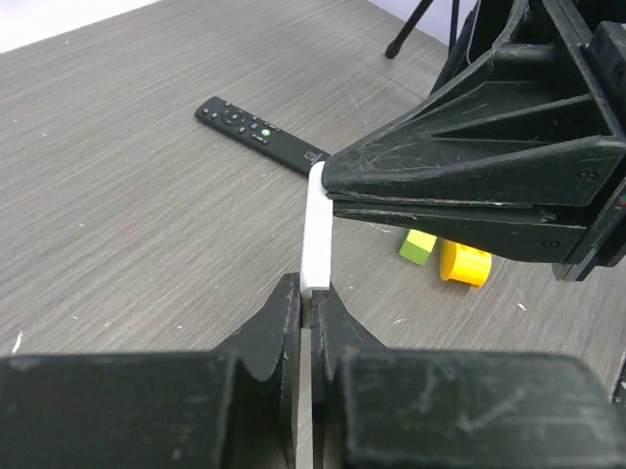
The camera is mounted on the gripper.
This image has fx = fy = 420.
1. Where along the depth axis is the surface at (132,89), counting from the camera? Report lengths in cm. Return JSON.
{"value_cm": 48.1}
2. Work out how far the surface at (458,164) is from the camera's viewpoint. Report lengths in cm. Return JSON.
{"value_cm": 12.1}
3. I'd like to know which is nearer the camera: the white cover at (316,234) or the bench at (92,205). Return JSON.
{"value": "white cover"}
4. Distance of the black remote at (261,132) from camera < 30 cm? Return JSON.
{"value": false}
